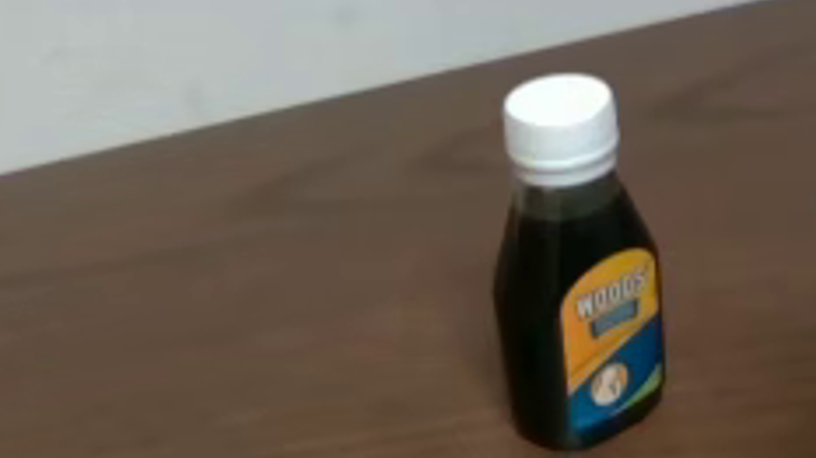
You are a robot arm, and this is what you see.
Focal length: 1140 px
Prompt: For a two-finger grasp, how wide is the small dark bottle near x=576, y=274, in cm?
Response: about 4.5cm

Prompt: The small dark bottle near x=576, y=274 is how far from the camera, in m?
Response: about 0.318m

